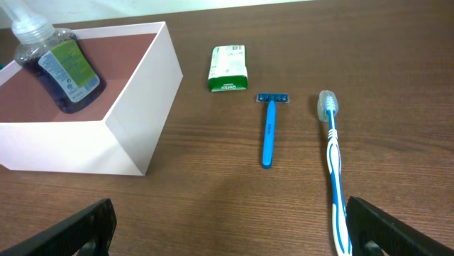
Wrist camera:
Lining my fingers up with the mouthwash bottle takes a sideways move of 226 millimeters left.
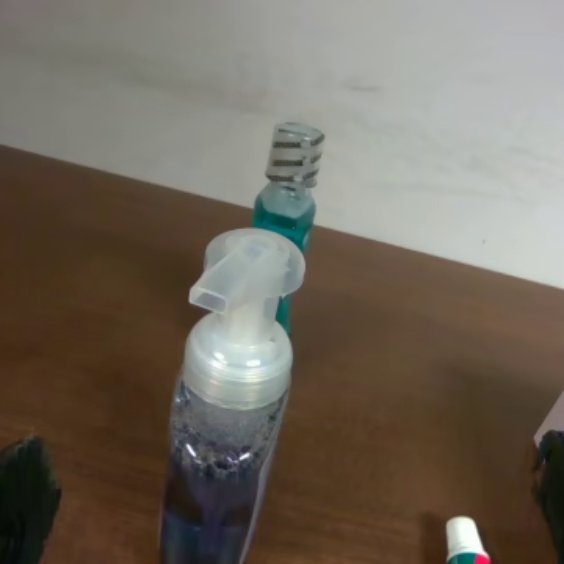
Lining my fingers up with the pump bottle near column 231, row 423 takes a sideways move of 23 millimeters left.
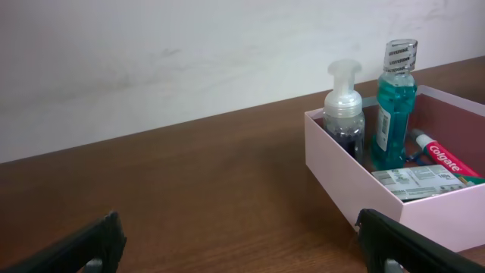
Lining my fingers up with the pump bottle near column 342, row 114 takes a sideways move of 118 millimeters right.
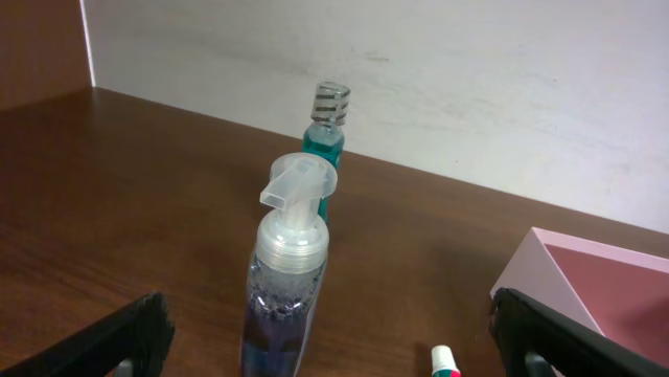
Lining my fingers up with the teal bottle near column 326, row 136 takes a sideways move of 8 millimeters left.
